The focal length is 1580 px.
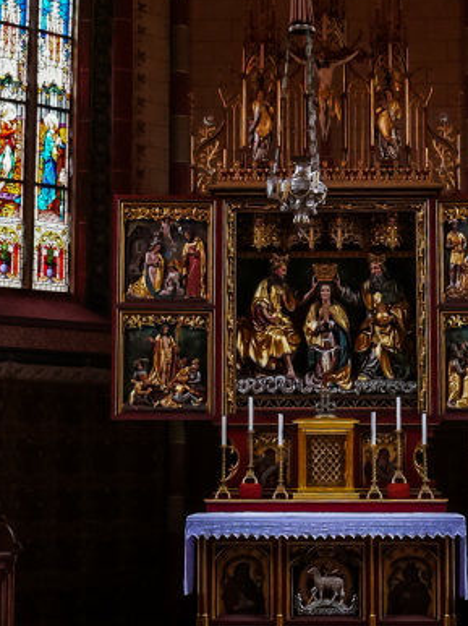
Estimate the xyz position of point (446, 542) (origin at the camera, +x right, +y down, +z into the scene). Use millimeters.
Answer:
(1903, 2050, 14271)

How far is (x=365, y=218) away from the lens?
630 inches

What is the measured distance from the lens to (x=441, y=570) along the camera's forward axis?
14335 millimetres

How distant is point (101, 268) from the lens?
61.7ft

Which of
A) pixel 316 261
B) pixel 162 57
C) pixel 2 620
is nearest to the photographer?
pixel 2 620

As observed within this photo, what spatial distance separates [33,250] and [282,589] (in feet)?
19.3

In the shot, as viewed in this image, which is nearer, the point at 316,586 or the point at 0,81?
the point at 316,586

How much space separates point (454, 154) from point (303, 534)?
13.9 feet

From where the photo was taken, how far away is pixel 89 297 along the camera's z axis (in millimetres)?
18735

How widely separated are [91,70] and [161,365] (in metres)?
5.05

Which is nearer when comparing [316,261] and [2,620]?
[2,620]

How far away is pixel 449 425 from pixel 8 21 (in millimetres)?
6955

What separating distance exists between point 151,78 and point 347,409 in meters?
5.45

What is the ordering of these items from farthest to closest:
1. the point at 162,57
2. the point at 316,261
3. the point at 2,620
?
the point at 162,57 → the point at 316,261 → the point at 2,620

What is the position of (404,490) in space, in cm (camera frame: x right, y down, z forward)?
(157, 164, 1471)

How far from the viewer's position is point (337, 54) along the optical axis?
15166 millimetres

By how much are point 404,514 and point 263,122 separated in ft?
13.6

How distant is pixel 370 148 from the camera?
15501 mm

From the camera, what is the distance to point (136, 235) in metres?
15.6

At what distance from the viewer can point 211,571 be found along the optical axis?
47.1ft

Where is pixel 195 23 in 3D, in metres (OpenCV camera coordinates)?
(-0.48, -3.55, 19.29)

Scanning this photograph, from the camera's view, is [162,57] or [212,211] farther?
[162,57]

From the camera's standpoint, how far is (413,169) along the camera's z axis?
50.9 ft
